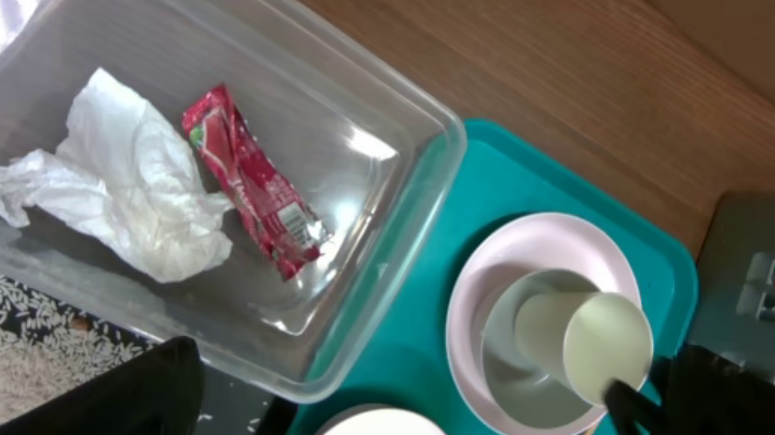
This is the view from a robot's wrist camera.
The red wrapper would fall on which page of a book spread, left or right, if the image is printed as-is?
left
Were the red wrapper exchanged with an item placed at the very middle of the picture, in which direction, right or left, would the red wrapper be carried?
right
